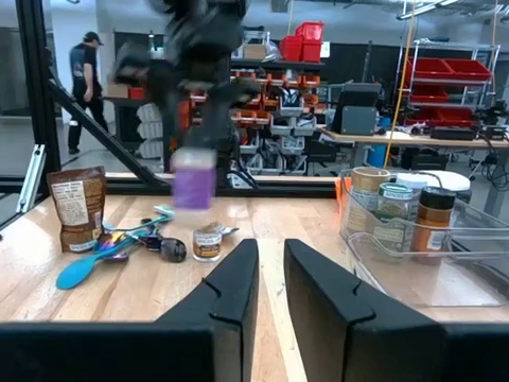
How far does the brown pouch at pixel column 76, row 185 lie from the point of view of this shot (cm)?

Around 46.8 centimeters.

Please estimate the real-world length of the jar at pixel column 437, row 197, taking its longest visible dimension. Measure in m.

Probably 0.086 meters.

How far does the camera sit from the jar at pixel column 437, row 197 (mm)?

449 millimeters.

